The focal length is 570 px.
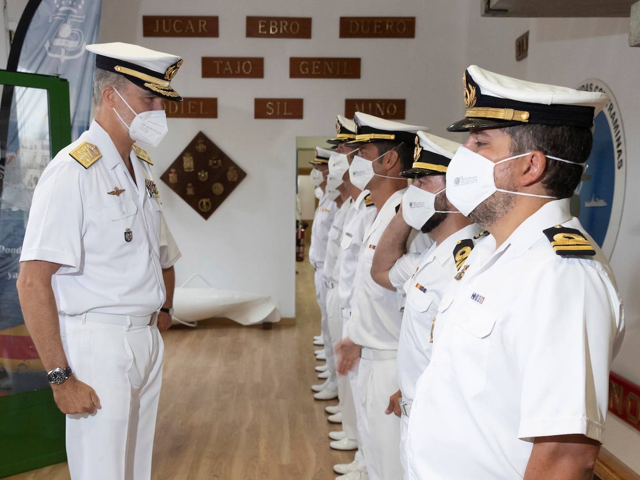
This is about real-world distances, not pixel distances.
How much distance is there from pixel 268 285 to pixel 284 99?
80.7 inches

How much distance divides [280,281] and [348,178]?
2.51 meters

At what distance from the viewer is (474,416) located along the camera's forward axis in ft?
3.61

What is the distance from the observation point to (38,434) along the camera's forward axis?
2942 mm

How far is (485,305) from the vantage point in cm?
111

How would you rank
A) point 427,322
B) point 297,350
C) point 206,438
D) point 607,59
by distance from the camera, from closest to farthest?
point 427,322 < point 607,59 < point 206,438 < point 297,350

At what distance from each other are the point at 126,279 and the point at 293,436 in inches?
81.5

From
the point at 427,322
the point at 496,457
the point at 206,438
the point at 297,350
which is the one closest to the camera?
the point at 496,457

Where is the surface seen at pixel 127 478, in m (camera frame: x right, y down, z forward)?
(-0.68, 0.84, 2.01)

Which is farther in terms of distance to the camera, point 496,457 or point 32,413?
point 32,413

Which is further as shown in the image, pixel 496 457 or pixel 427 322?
pixel 427 322

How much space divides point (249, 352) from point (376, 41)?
3.51m

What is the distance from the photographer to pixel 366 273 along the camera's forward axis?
8.17 feet

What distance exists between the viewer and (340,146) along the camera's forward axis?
13.6ft

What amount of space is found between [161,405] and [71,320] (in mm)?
2404

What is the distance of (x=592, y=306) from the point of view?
3.26 feet

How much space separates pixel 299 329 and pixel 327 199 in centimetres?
167

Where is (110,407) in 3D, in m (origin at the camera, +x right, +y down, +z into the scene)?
(-0.66, 0.53, 1.80)

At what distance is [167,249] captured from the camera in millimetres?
2373

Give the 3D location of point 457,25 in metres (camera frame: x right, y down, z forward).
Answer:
(1.46, -2.27, 6.10)

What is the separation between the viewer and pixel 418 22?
6.12 metres

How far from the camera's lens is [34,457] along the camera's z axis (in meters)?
2.93

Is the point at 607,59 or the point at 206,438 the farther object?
the point at 206,438
